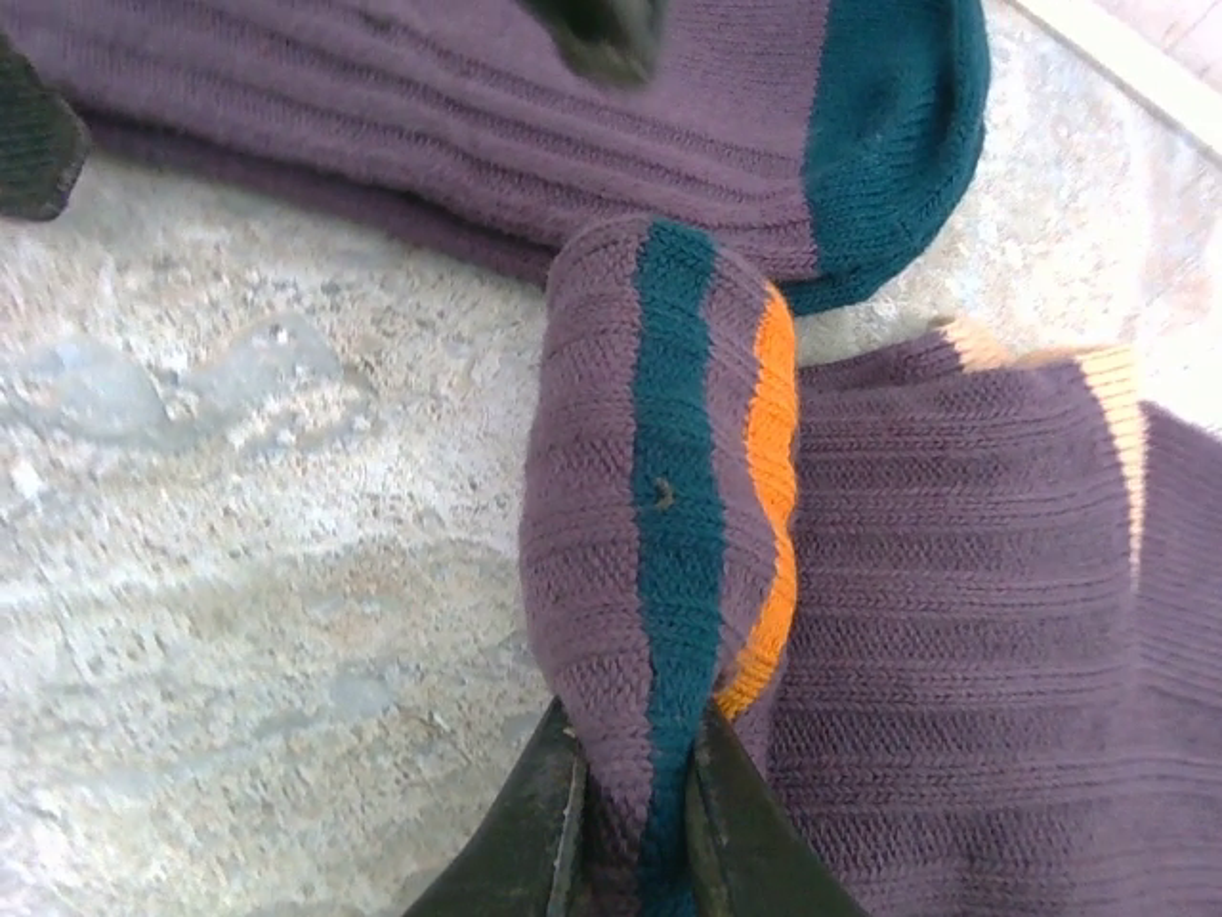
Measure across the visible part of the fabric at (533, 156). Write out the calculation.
Physical size ≈ 13.6 cm
Opposite edges: (140, 156), (976, 156)
Apparent size = 976 - 140 = 836 px
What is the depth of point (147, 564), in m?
0.10
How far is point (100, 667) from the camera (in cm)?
9.8
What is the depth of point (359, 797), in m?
0.10
